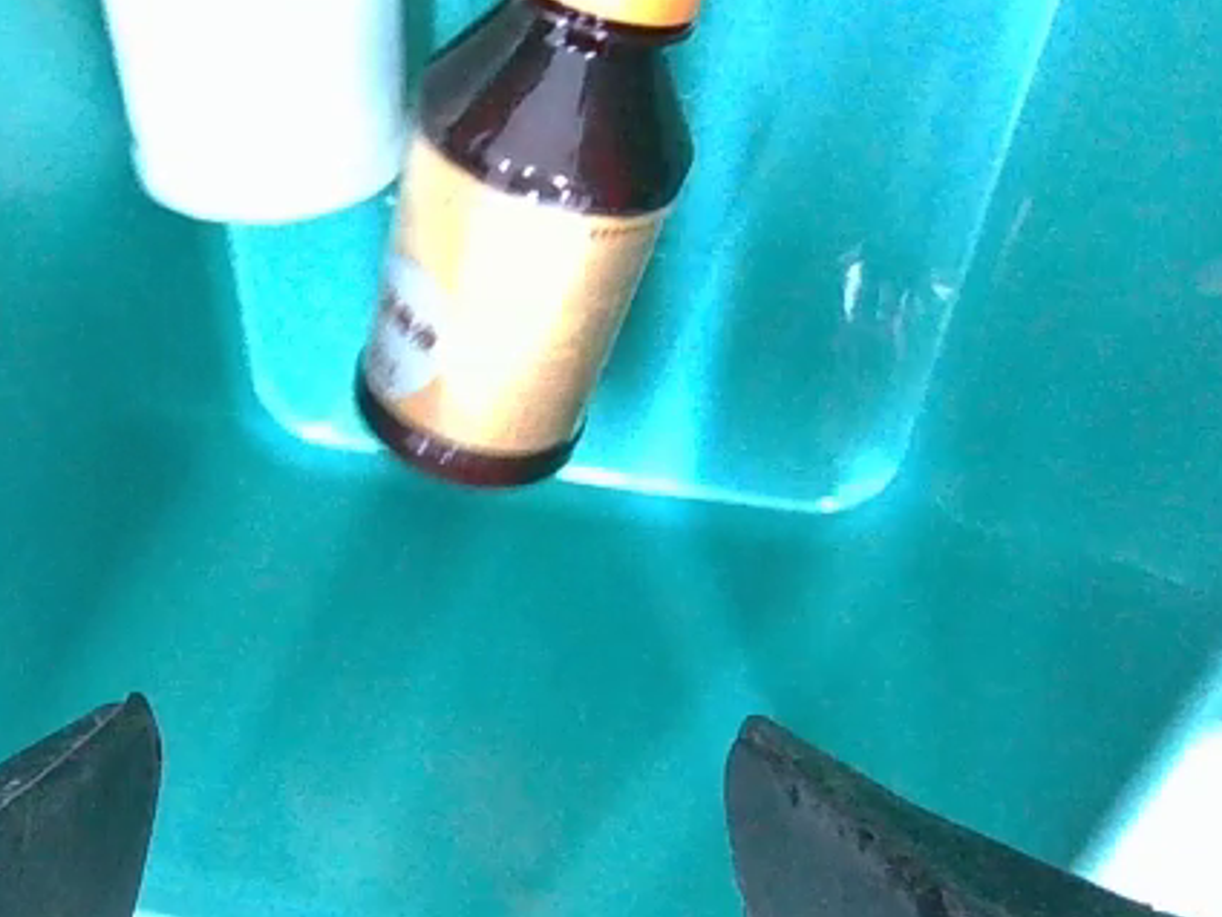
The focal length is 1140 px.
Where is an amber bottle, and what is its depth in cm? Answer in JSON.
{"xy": [549, 157], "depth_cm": 16.0}
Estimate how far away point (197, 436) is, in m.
0.236
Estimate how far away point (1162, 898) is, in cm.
26.9
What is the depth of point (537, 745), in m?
0.205
